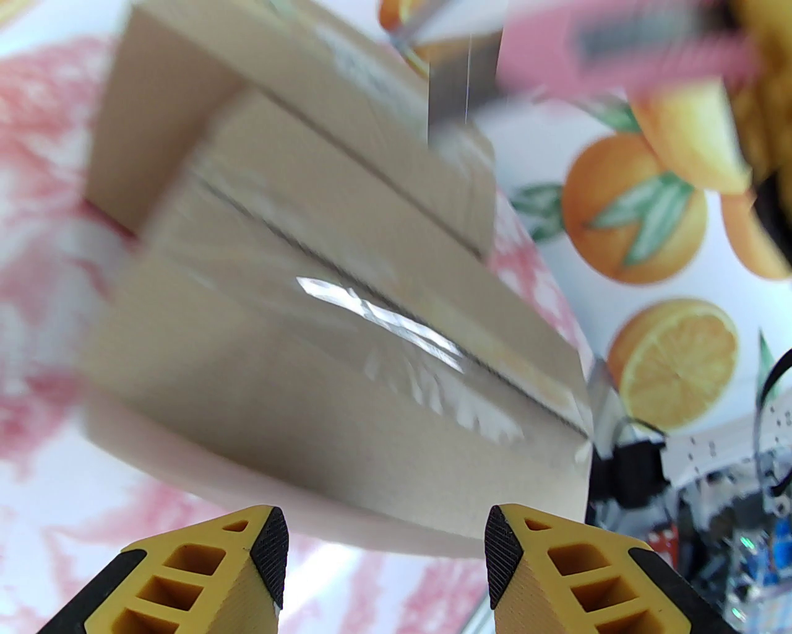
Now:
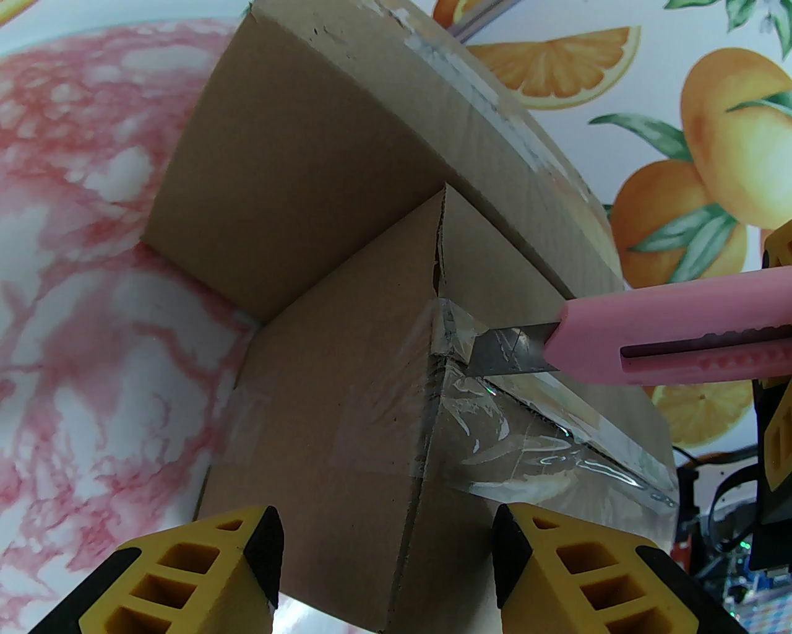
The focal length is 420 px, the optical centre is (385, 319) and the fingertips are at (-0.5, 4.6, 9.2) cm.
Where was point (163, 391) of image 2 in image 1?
[83, 311]
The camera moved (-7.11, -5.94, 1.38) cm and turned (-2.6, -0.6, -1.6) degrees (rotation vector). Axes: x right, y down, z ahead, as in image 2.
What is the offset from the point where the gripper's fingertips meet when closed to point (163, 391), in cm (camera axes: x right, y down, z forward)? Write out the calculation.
In image 1: (83, 311)
Lens distortion: too large to triangulate
Depth by eye ≈ 20.1 cm
Right of the camera ≈ -12.1 cm
Down from the camera ≈ 3.9 cm
Offset = (right, down, depth) − fingertips = (-12.1, 3.9, 20.1) − (-0.5, 4.6, 9.2) = (-11.6, -0.7, 10.9) cm
Would the fingertips close on that exact spot? no
